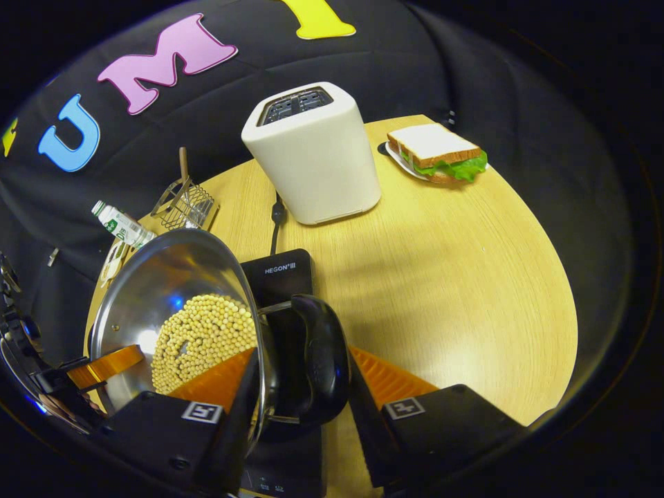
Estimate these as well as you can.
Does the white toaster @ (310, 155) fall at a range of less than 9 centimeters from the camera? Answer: No
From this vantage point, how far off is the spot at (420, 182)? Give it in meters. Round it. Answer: Approximately 0.29 meters
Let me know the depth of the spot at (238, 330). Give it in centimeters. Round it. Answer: Approximately 18 centimeters
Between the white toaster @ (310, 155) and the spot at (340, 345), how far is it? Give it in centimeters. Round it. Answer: Approximately 18 centimeters
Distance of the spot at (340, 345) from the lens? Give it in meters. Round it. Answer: Approximately 0.10 meters
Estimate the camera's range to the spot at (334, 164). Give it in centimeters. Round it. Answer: Approximately 21 centimeters
